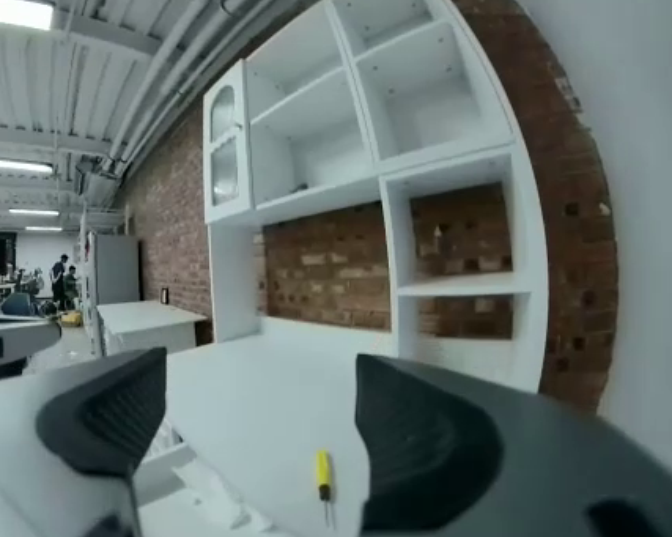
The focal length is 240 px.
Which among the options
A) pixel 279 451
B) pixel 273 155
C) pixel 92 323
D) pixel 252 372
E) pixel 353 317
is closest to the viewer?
pixel 279 451

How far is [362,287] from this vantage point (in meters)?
0.91

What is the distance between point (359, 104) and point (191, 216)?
1.50 meters

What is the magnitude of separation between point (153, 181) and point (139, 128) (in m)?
0.60

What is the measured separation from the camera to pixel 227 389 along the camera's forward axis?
0.56 meters

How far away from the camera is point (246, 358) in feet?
2.55

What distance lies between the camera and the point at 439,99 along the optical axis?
63.9 cm

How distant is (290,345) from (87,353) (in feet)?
10.08

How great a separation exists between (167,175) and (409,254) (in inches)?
85.45

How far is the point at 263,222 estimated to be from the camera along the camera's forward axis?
0.99 metres

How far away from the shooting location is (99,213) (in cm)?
205.4

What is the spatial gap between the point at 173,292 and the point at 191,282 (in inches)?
14.27

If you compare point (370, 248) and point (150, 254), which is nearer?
point (370, 248)

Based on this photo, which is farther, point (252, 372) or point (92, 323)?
point (92, 323)

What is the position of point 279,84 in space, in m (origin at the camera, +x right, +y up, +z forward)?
(-0.207, 0.827, 0.868)

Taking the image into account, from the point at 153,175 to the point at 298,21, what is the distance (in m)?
2.26

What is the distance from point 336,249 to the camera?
37.26 inches

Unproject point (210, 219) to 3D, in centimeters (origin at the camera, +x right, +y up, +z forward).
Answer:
(-49.8, 19.3, 84.5)

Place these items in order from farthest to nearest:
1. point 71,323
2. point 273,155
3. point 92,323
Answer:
point 71,323 > point 92,323 > point 273,155

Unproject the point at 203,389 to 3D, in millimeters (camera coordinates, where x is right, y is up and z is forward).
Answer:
(-332, -341, 545)

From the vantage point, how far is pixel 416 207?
78.8 centimetres

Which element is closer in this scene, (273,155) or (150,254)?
(273,155)

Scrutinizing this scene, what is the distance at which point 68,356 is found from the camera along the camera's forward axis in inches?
64.16
